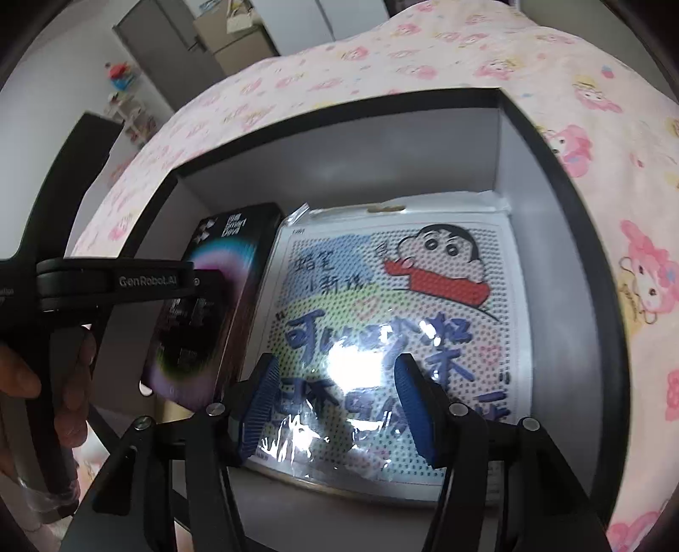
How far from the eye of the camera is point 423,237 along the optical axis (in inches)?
5.98

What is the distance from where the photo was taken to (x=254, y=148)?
0.595 feet

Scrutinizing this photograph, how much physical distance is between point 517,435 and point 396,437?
66mm

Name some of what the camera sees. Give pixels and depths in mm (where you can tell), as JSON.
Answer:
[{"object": "box wall", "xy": [547, 178], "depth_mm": 83}, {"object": "package", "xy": [212, 297], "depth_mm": 189}, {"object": "shelf", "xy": [127, 98]}]

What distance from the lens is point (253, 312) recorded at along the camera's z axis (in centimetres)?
17.9

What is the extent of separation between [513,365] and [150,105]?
3220 millimetres

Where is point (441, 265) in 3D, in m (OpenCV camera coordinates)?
(0.060, -0.014, 0.141)

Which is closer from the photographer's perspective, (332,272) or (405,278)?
(405,278)

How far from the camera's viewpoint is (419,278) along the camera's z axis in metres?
0.142

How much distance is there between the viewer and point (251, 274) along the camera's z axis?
190mm

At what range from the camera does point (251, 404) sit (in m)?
0.082

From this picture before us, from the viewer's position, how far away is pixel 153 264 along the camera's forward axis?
9.4 centimetres

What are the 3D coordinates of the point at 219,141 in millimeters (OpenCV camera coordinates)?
(-244, -313, 444)

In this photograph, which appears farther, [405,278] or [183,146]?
[183,146]

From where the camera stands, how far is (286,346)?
15.4 centimetres

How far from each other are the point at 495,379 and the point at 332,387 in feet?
0.281

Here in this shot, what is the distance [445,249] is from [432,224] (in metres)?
0.020

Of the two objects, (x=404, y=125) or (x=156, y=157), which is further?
(x=156, y=157)
